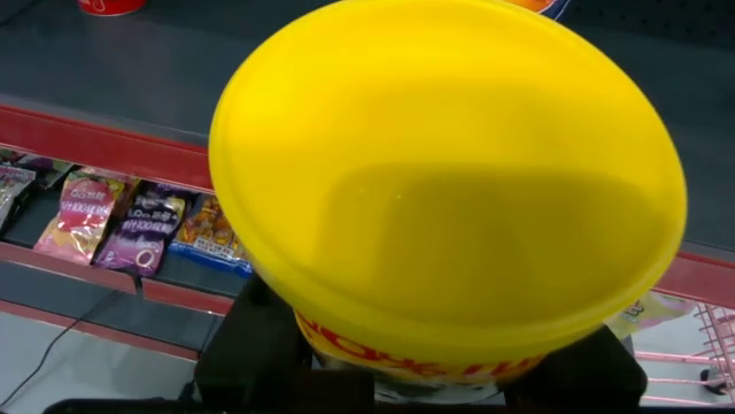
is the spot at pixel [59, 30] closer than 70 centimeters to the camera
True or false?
True
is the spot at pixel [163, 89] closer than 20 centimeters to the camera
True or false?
False
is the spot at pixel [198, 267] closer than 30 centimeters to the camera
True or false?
False
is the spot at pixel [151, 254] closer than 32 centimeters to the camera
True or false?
False
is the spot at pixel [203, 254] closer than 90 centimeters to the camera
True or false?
True
